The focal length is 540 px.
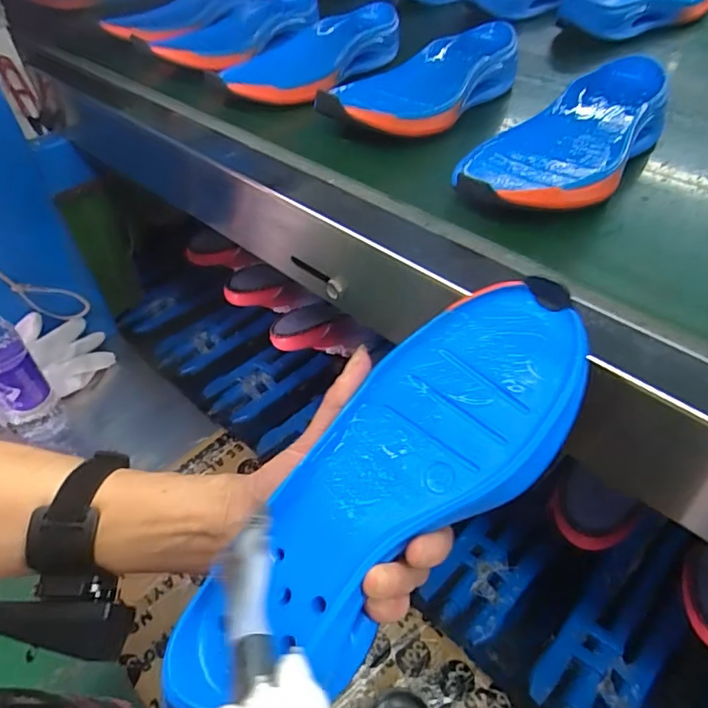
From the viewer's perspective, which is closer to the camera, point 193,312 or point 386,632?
point 386,632

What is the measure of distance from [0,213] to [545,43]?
27.82 inches

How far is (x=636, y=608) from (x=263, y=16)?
0.78 m

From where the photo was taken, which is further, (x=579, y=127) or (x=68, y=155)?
(x=68, y=155)

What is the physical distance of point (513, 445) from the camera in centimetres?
24.5

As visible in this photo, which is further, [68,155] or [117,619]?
[68,155]

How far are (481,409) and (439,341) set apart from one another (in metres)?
0.04

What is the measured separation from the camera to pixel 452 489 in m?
0.25

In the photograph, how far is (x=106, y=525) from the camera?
0.984 ft

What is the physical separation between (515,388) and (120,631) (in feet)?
0.87

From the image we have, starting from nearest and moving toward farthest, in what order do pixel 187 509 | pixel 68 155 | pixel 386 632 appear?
1. pixel 187 509
2. pixel 386 632
3. pixel 68 155

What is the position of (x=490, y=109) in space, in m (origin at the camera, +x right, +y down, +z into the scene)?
(0.130, -0.233, 0.511)

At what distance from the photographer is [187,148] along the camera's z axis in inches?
18.10

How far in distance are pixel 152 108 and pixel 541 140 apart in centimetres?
38.0

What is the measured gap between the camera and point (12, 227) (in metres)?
0.70

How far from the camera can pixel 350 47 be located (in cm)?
55.0

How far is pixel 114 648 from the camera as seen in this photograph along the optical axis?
12.10 inches

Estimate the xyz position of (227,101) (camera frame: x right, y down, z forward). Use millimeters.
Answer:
(-122, -243, 516)

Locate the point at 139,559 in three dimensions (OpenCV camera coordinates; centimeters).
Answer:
(-12.2, 11.7, 30.5)

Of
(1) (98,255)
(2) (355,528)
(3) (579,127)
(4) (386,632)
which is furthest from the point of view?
(1) (98,255)

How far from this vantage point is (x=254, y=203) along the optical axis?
430 millimetres

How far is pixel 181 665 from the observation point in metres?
0.24

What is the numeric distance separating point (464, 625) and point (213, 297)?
645 mm
